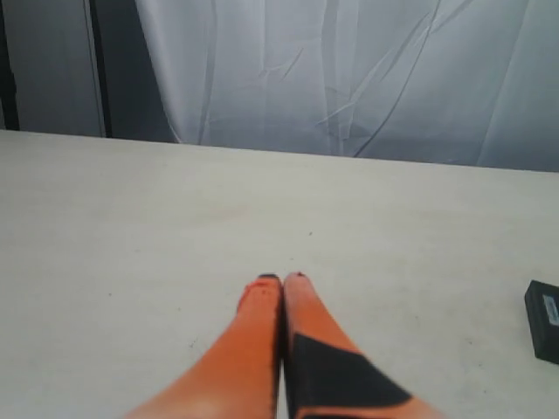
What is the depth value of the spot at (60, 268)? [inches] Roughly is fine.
It's roughly 16 inches from the lens.

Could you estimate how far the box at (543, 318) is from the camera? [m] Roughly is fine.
Roughly 0.37 metres.

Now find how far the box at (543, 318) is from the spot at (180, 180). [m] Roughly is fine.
0.44 metres or so.

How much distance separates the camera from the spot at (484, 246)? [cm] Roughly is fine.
51 centimetres from the camera.

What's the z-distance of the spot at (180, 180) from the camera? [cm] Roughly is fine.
Approximately 58 centimetres.

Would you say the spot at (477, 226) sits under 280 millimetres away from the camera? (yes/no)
No

